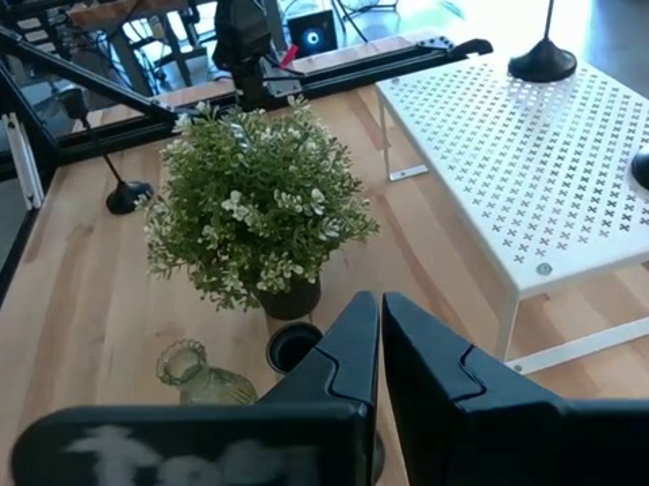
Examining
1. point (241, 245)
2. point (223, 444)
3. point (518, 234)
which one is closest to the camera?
point (223, 444)

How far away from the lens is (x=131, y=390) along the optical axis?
0.44m

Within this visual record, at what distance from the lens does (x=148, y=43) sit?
2619mm

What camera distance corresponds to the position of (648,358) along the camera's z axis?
36.4cm

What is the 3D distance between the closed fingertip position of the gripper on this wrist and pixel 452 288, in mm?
368

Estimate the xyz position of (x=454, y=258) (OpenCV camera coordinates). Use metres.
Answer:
(0.145, 0.017, 0.482)

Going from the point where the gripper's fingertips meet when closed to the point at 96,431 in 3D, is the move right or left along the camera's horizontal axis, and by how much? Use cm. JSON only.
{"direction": "left", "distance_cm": 3.4}

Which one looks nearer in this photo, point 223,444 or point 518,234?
point 223,444

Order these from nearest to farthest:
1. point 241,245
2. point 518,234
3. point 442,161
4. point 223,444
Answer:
1. point 223,444
2. point 518,234
3. point 241,245
4. point 442,161

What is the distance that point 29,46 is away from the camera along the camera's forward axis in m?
0.65

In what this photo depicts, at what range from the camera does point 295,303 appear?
1.468 ft

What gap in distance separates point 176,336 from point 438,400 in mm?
454

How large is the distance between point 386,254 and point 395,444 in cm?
21.2

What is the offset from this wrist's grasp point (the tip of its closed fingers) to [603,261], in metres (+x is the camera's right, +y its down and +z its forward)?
(0.167, -0.007, 0.171)

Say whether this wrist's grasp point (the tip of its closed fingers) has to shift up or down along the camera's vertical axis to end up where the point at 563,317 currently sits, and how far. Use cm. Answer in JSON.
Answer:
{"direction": "down", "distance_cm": 5.3}

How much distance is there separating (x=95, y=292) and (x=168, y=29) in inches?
98.11

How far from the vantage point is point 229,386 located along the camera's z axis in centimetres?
39.0

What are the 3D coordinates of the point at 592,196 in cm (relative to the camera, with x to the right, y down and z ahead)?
(20.1, -3.5, 31.9)

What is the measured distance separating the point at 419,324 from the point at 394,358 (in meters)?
0.01

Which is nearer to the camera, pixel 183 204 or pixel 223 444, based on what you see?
pixel 223 444

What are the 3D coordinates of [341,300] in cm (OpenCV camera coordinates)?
(1.9, 6.1, 47.1)

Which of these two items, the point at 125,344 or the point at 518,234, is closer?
the point at 518,234

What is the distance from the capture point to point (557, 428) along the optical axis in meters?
0.04

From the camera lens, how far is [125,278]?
0.56 metres

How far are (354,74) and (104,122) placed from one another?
47.5 cm

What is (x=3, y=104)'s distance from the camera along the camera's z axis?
683 mm

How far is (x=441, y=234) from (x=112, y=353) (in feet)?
1.26
